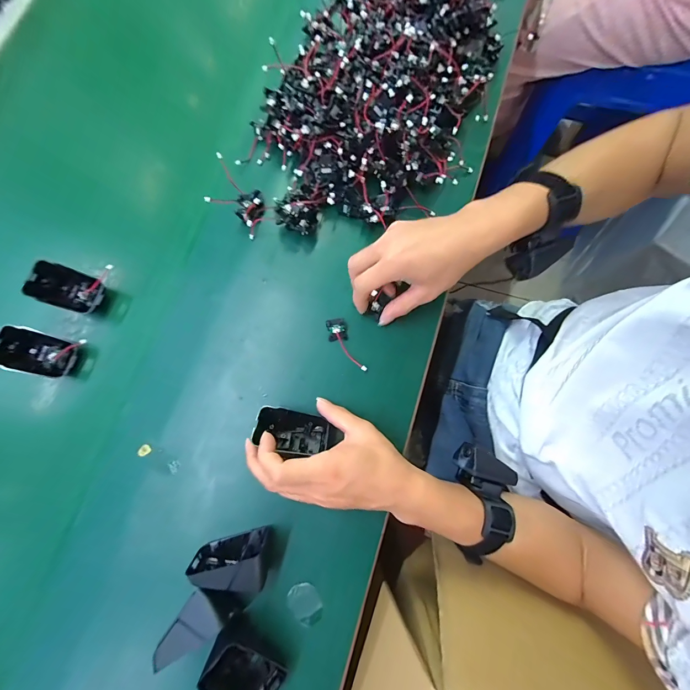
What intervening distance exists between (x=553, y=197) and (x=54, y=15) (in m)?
0.874

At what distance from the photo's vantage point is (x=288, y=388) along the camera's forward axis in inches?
13.45

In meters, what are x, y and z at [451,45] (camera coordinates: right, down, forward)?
(0.121, -0.339, 0.356)

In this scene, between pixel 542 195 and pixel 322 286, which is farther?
pixel 322 286

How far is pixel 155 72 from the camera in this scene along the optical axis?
26.23 inches

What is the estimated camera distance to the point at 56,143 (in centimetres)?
69.0

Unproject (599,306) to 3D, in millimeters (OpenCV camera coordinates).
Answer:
(316, -48, 390)

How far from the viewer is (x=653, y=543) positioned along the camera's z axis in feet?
0.801

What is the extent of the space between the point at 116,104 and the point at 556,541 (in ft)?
3.570

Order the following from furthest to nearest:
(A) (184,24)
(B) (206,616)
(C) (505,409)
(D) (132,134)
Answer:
(D) (132,134), (A) (184,24), (C) (505,409), (B) (206,616)

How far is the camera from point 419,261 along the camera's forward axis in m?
0.281

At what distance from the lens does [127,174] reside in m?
0.793

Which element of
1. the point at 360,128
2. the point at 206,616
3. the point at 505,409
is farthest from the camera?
the point at 505,409

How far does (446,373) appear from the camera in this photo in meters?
0.462

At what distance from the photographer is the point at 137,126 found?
2.401 feet

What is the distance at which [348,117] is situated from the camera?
34.3 cm

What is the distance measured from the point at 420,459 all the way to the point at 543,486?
14.8 centimetres

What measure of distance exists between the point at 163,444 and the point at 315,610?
0.733 ft

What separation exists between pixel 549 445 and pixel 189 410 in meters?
0.400

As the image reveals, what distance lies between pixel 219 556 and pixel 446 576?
0.227 m

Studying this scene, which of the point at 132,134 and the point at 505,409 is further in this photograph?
the point at 132,134

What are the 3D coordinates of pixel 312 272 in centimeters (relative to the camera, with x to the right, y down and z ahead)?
(-3.8, -8.4, 36.5)

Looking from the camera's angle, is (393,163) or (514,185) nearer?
(514,185)
